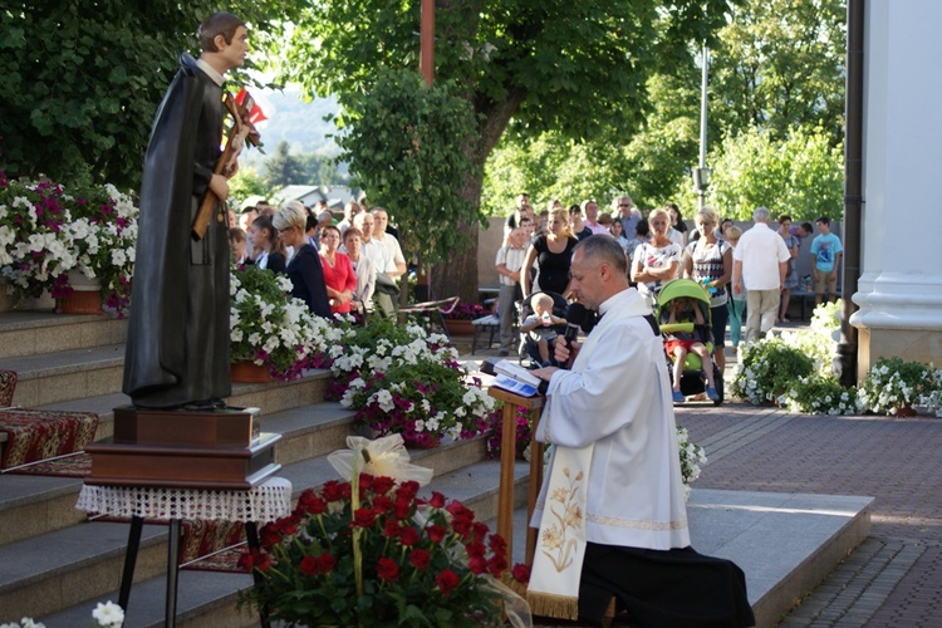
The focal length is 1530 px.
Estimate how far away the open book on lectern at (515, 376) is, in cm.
688.7
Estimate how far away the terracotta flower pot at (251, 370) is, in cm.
936.7
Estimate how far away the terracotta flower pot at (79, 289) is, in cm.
932.0
